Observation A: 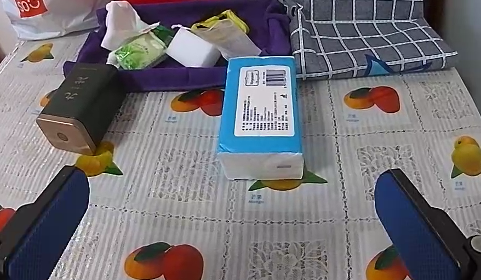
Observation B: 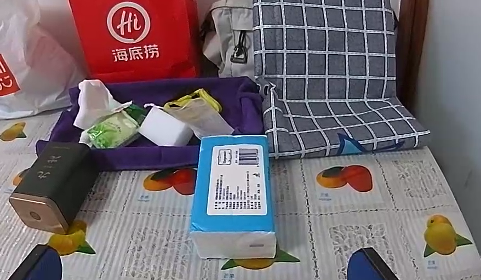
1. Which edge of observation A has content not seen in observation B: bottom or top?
Bottom.
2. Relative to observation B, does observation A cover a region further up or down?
Down.
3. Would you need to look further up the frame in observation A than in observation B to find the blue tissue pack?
Yes.
